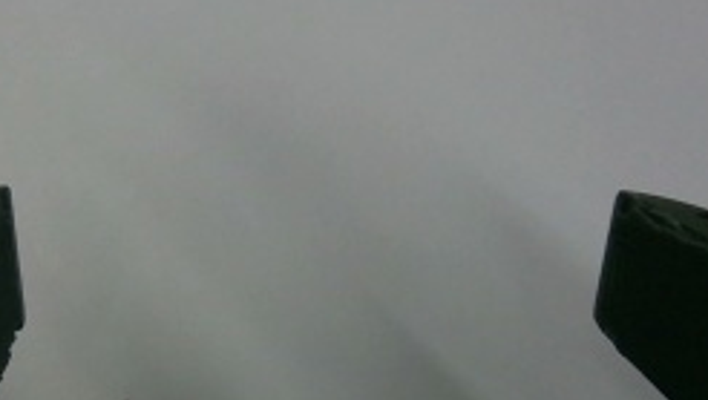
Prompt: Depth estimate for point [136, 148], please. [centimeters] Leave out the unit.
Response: 14.0

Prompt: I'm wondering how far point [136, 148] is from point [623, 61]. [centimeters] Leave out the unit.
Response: 12.5

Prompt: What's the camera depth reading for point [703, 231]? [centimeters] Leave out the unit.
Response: 8.4

